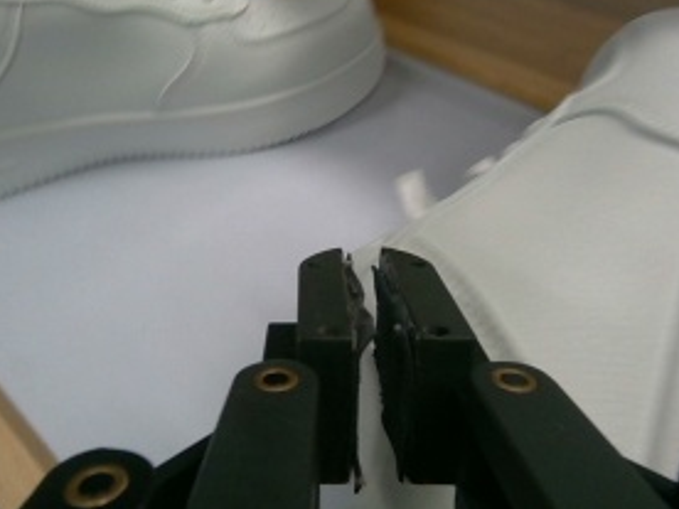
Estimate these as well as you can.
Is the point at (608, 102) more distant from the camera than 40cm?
no
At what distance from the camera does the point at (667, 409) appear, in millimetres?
about 95mm
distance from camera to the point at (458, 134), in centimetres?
about 28.9cm
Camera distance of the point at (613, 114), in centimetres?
about 15.2cm
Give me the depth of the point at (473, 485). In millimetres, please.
about 71mm
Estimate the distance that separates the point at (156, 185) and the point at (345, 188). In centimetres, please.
about 9.3cm
